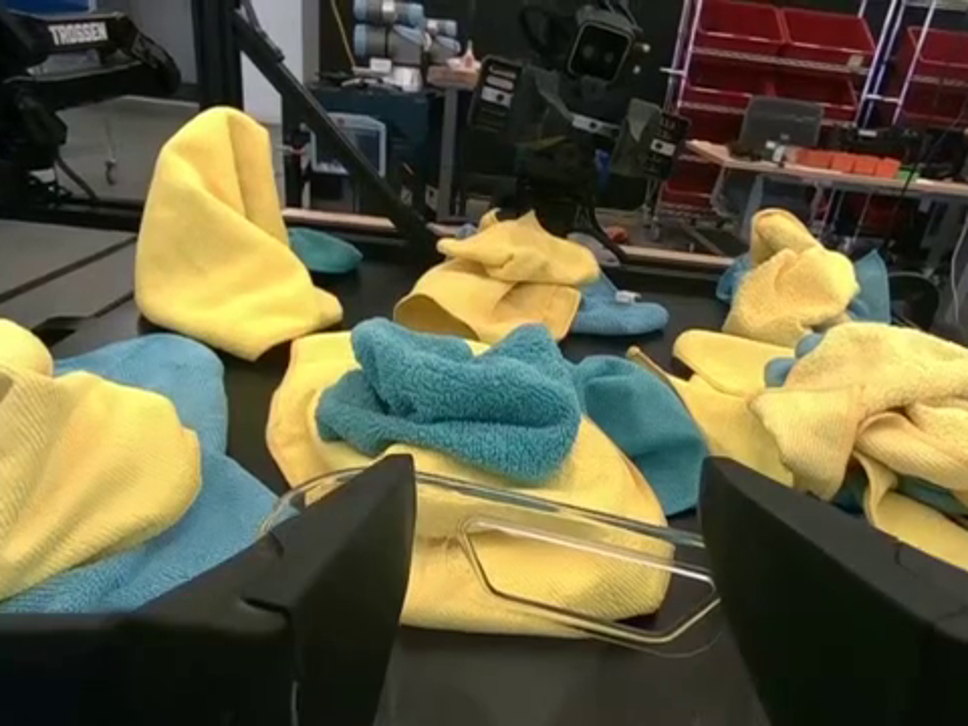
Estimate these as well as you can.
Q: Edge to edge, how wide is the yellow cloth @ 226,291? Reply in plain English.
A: Close to 122 millimetres.
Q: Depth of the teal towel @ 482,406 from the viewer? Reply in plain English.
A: I'd say 293 millimetres.
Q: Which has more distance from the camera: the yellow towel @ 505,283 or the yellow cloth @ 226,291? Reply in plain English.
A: The yellow towel sits farther back.
